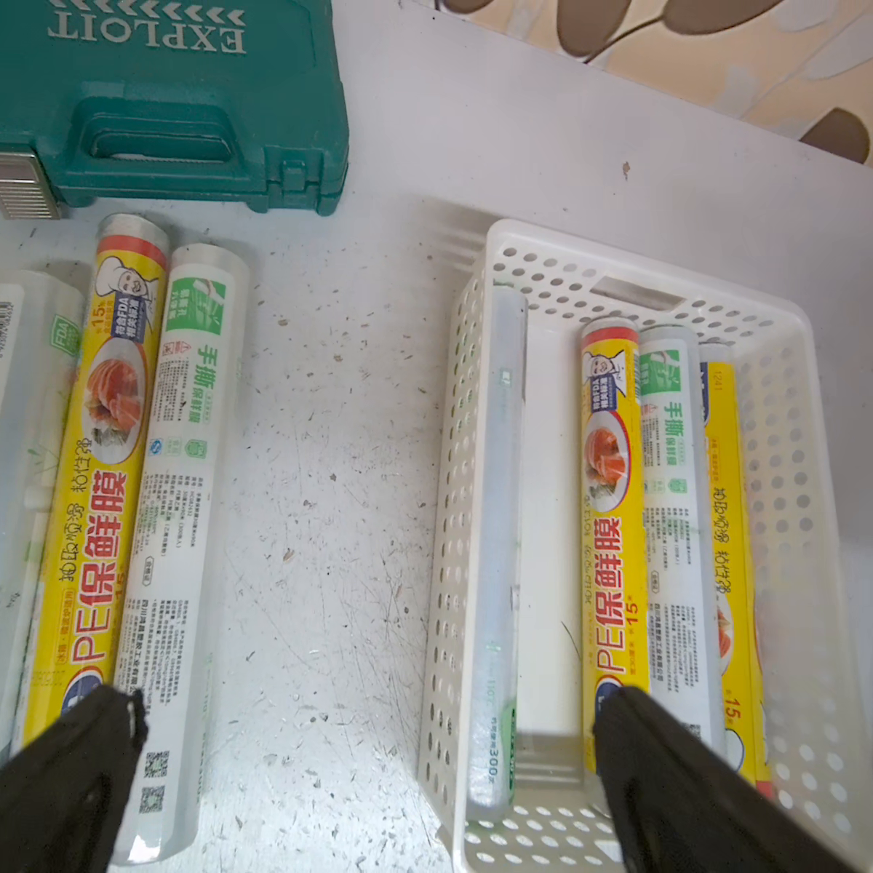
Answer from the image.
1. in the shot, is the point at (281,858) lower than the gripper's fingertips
Yes.
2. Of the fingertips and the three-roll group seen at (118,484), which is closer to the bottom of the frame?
The fingertips are nearer the bottom of the frame than the three-roll group seen at (118,484).
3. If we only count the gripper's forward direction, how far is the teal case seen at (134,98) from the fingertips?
Still 293mm.
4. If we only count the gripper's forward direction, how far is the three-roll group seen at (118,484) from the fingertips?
Still 163mm.
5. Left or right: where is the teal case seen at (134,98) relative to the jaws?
I'm going with left.
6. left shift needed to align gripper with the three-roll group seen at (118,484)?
Yes
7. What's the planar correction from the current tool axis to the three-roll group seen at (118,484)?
Shift 136mm to the left and 54mm down.
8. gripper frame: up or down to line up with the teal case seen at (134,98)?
Move up.
